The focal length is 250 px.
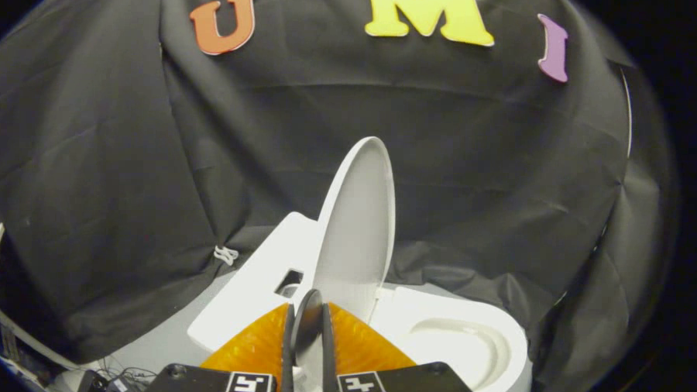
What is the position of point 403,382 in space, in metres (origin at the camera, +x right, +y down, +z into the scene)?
(0.023, 0.074, 0.062)

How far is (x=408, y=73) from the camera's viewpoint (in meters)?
0.702

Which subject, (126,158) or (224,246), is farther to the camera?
(224,246)

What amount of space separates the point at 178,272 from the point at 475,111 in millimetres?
1399

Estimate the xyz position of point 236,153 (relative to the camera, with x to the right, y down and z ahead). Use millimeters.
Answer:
(-530, -240, 1099)

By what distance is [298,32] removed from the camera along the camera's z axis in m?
0.703

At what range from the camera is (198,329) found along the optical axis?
0.851ft

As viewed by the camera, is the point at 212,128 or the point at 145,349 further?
the point at 212,128

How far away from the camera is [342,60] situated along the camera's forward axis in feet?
2.409

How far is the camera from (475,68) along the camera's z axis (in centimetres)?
61.1

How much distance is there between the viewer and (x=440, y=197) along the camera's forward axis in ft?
3.093

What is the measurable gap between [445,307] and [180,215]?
1.137 meters

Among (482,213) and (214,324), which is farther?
(482,213)

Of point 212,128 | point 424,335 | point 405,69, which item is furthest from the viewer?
point 212,128

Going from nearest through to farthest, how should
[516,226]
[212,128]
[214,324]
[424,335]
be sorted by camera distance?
1. [214,324]
2. [424,335]
3. [516,226]
4. [212,128]

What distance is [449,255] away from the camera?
3.523 ft

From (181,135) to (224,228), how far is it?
0.591 m

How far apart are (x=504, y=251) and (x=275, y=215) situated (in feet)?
3.773

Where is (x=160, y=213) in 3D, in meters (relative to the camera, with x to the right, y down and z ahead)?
(-0.834, 0.081, 0.885)

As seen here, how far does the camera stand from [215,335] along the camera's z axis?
0.857ft

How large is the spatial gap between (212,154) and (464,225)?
1.232m

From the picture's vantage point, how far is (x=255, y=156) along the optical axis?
3.505ft

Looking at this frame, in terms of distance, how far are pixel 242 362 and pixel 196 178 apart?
1239mm
